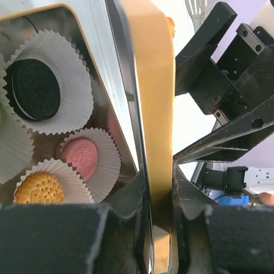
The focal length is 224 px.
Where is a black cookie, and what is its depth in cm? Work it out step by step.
Location: (33, 89)
Opposite edges: (36, 59), (36, 120)
Span in pixels = 120 - 59 = 61 px
Physical span ≈ 4.6 cm
Distance = focal length × physical span / span in pixels = 224 × 4.6 / 61 = 16.9 cm
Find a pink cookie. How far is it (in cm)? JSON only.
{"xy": [80, 158], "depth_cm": 22.6}
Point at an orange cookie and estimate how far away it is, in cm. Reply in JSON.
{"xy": [39, 189], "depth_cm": 17.8}
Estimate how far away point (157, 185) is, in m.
0.099
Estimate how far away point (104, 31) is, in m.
0.260
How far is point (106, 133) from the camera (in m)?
0.230
